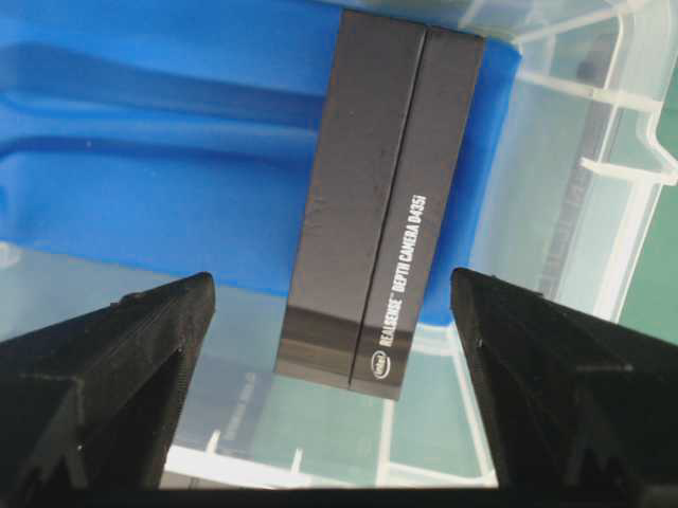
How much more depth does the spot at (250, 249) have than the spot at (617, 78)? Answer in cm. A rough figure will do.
~16cm.

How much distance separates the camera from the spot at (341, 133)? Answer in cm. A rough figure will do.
~25cm.

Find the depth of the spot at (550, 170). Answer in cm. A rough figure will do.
~27cm.

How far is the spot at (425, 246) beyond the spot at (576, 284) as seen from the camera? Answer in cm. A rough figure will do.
~5cm.

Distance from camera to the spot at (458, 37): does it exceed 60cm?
No.

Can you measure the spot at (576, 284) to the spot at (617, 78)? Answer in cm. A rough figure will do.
~6cm.

